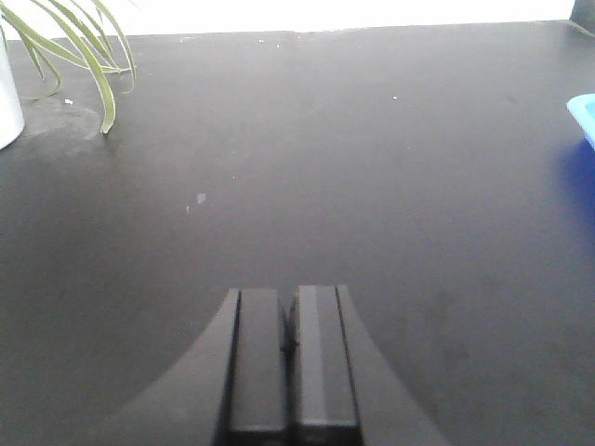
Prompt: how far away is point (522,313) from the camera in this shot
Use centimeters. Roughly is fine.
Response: 28cm

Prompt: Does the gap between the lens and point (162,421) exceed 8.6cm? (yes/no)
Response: No

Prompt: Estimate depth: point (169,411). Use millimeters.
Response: 71mm

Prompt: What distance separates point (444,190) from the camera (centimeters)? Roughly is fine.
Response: 39cm

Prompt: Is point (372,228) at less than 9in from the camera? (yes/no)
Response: No

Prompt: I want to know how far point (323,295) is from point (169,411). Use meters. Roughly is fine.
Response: 0.05m

